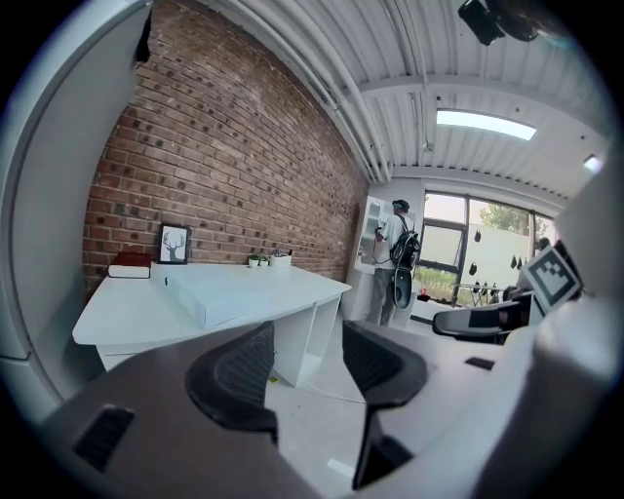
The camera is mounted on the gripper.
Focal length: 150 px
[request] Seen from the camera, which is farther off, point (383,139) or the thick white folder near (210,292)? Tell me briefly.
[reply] Point (383,139), I'd say.
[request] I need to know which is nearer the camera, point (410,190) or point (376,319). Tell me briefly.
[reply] Point (376,319), it seems.
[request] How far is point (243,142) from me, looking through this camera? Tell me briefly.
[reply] Point (243,142) sits about 0.80 m away.
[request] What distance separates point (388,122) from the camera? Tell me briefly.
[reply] Depth: 1.64 m.
